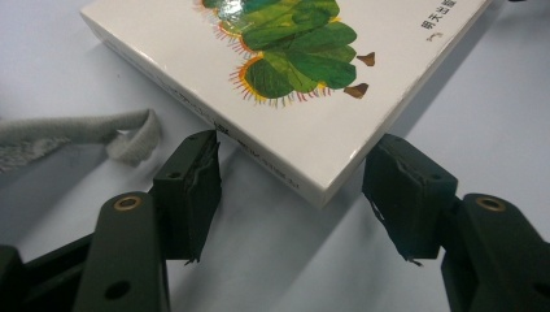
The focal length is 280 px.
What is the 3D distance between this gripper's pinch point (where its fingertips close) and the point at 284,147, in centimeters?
3.1

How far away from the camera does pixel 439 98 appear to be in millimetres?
135

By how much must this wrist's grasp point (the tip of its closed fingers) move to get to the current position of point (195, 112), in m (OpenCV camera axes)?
(-0.042, -0.020, 0.003)

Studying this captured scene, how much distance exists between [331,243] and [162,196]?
0.066 metres

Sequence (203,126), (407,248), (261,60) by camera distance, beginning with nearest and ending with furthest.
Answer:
1. (407,248)
2. (261,60)
3. (203,126)

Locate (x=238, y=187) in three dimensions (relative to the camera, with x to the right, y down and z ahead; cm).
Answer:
(-1.5, 1.2, 11.2)

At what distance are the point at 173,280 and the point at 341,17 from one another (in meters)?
0.113

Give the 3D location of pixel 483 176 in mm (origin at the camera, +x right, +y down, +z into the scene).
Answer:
(91, 9, 122)

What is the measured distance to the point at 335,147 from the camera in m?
0.081

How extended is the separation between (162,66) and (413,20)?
0.298 feet

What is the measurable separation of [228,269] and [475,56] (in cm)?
15.9

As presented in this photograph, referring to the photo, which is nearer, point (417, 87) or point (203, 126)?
point (417, 87)

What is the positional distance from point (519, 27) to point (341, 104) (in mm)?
145

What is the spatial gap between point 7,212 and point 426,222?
0.139 m

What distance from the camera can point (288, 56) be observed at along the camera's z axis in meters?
0.097

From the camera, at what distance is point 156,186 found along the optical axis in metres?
0.070

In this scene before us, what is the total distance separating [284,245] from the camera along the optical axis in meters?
0.105

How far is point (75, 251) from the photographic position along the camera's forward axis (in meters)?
0.062

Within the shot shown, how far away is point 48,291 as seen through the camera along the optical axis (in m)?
0.056

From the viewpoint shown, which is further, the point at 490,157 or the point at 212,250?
the point at 490,157

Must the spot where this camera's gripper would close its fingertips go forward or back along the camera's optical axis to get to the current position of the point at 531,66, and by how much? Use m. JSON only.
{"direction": "forward", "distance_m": 0.035}

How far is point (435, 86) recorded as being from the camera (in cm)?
13.7

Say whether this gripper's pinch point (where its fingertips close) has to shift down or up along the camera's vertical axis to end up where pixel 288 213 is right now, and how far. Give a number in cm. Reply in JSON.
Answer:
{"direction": "down", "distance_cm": 2.0}

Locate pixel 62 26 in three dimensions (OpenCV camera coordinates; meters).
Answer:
(-0.101, -0.062, 0.133)

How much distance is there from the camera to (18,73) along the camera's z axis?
12.3 cm

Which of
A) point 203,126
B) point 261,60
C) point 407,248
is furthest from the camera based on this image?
point 203,126
